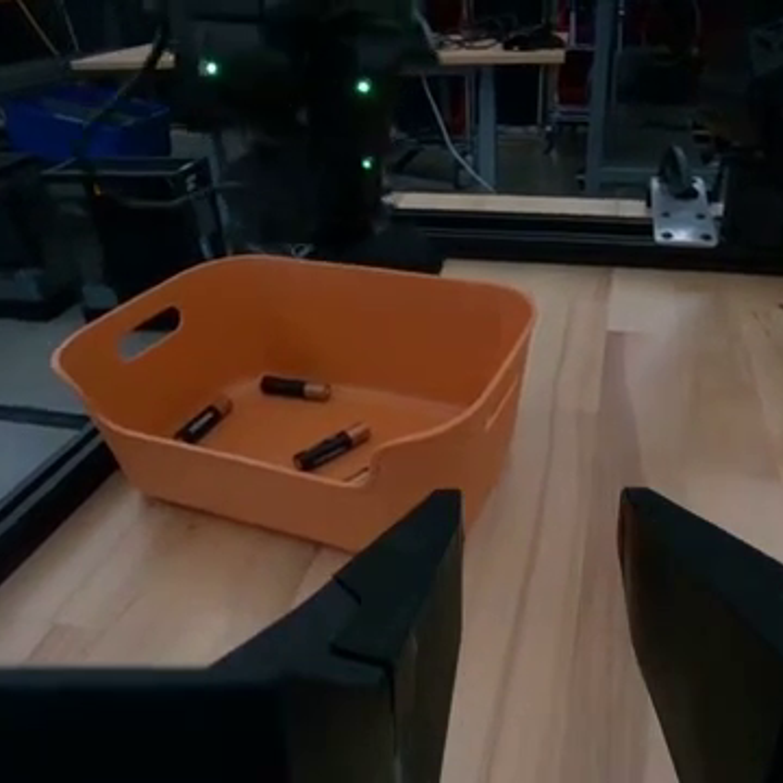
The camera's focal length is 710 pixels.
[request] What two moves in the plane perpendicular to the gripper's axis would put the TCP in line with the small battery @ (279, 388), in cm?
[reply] 12.4 centimetres to the left; 8.1 centimetres down
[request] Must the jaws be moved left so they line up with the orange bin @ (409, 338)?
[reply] Yes
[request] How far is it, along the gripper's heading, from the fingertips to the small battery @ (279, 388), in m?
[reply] 0.297 metres
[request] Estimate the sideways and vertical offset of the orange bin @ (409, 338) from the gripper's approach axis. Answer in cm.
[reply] 4.4 centimetres to the left; 4.5 centimetres down
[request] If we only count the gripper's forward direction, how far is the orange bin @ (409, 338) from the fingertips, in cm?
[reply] 27.6 centimetres
